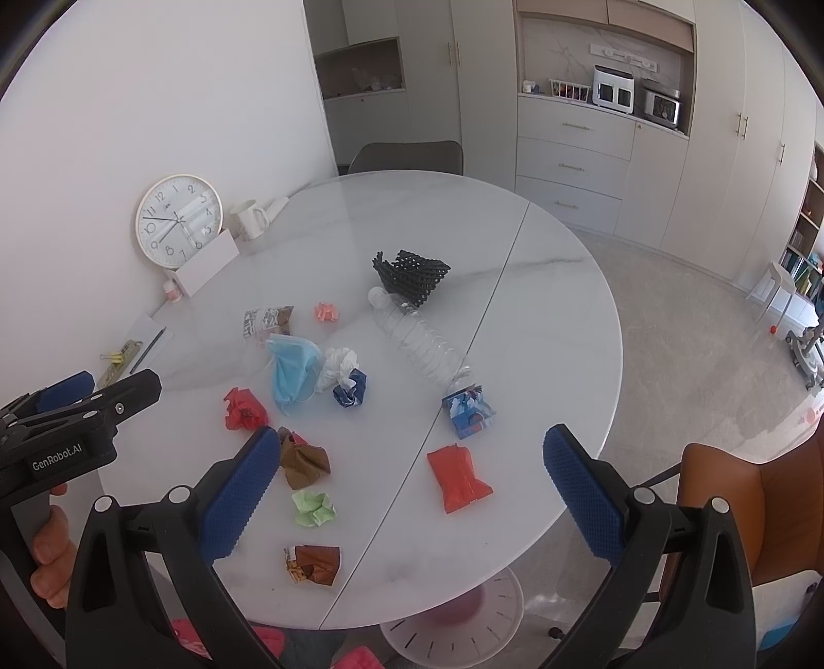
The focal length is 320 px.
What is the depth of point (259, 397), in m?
0.45
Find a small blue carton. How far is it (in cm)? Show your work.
Pixel: (469, 409)
Edge pixels: (450, 420), (486, 402)
Apparent size = √((486 - 450)² + (420 - 402)²) = 40 px
True size ≈ 5.0 cm
Depth = focal length × true size / apparent size = 320 × 5.0 / 40 = 40.0 cm
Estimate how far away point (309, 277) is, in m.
0.64
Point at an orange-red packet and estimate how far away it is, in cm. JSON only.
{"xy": [459, 479], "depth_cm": 32.5}
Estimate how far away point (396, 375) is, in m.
0.45
